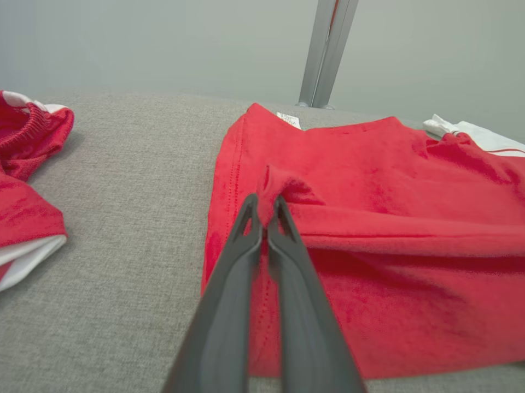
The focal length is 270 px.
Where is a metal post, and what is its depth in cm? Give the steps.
Location: (326, 54)
Opposite edges: (308, 48), (342, 55)
Size in pixels = √((342 - 308)² + (55 - 48)²) = 35 px
Physical size ≈ 7.6 cm
Depth = focal length × physical size / size in pixels = 270 × 7.6 / 35 = 58.6 cm
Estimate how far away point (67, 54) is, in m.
0.599
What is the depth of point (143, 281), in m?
0.144
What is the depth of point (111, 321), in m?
0.129
